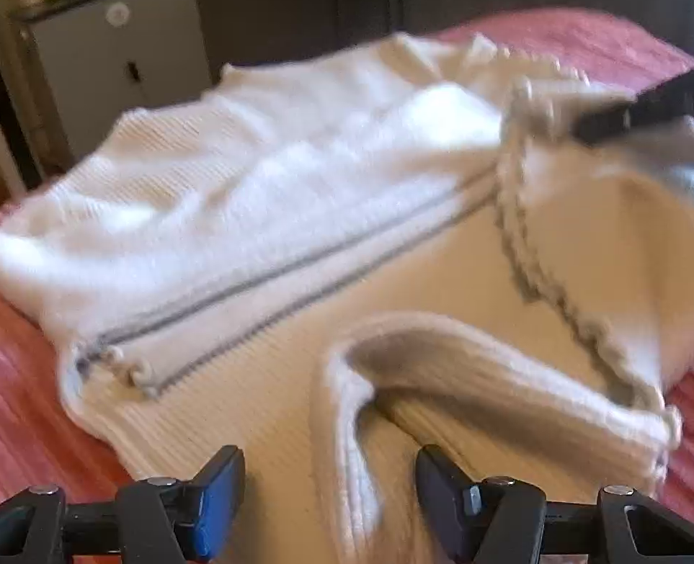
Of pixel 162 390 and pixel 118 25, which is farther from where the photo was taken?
pixel 118 25

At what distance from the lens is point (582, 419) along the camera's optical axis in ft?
0.441

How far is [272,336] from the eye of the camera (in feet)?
0.717

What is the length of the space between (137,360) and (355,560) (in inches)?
4.69

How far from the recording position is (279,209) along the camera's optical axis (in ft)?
0.941

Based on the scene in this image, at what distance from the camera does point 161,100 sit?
1.214 meters

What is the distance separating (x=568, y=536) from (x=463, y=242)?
0.184 m

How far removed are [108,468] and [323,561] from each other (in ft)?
0.296

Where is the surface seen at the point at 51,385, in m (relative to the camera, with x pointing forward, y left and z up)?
(0.204, 0.127, -0.043)

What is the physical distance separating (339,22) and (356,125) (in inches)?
69.73

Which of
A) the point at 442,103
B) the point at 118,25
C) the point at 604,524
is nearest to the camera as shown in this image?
the point at 604,524

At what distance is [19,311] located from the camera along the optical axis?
0.794ft

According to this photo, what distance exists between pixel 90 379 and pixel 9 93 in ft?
4.173

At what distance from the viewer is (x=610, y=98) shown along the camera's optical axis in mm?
252

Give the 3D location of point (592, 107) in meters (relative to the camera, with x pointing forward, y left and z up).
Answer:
(0.256, -0.131, 0.095)

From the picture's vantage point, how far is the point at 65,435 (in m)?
0.186

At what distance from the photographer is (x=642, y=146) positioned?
23.9 cm

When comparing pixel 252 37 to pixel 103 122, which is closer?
pixel 103 122

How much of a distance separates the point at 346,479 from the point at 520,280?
0.135m

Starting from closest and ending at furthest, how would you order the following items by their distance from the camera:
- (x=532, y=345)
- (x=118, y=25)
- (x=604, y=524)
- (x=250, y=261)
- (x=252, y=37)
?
(x=604, y=524)
(x=532, y=345)
(x=250, y=261)
(x=118, y=25)
(x=252, y=37)

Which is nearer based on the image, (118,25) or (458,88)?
(458,88)

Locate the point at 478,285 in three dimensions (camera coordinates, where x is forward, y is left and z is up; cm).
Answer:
(23.2, -5.8, -0.1)

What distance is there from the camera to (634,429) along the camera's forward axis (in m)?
0.134
